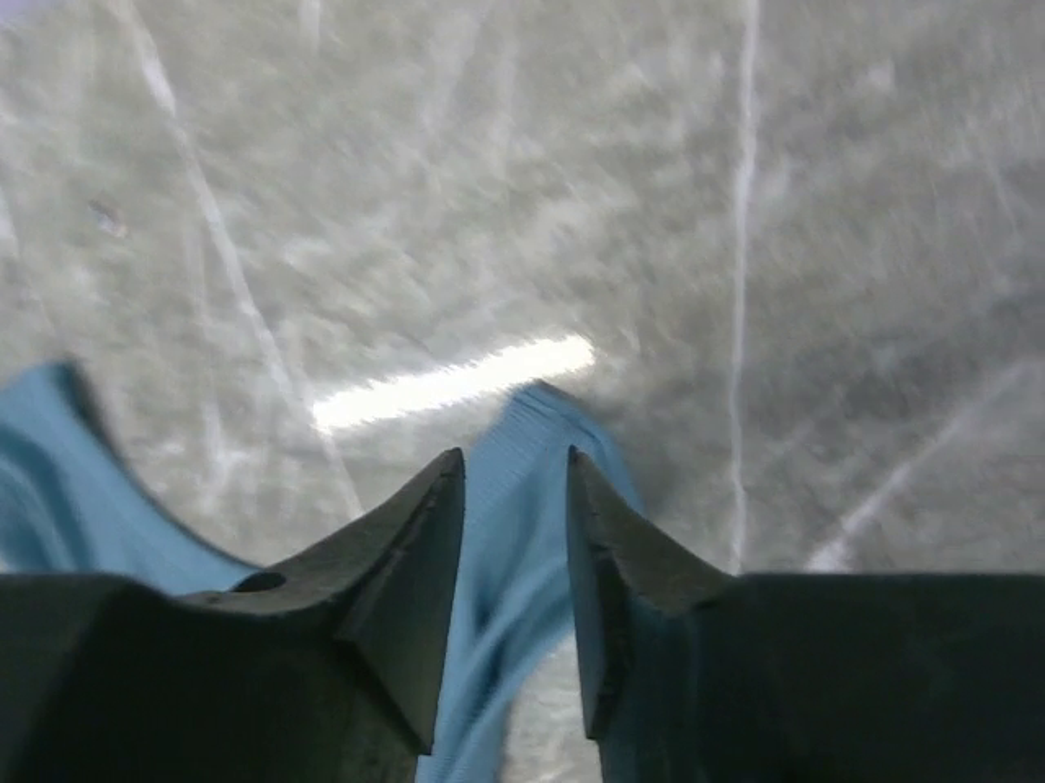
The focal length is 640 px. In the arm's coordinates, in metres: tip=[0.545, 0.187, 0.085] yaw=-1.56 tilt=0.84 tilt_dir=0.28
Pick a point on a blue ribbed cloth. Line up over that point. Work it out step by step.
Blue ribbed cloth: at (74, 509)
Going straight down, the gripper lands at: (577, 430)
Error right in the picture ≈ -0.222 m
Error up in the picture ≈ -0.043 m
Picture right, in the arm's axes = (cos(yaw), sin(yaw)) = (cos(-1.56), sin(-1.56)) = (0.011, -1.000)
Picture up, in the arm's axes = (-sin(yaw), cos(yaw)) = (1.000, 0.011)
Move = error right · picture right + error up · picture up = -0.222 · (0.011, -1.000) + (-0.043) · (1.000, 0.011) = (-0.045, 0.222) m
Goal = tip + move = (0.545, 0.187) + (-0.045, 0.222) = (0.500, 0.409) m
Distance to move = √((-0.045)² + 0.222²) = 0.227 m
Lined up to begin with (within 0.02 m)? 0.227 ≥ 0.02, so no
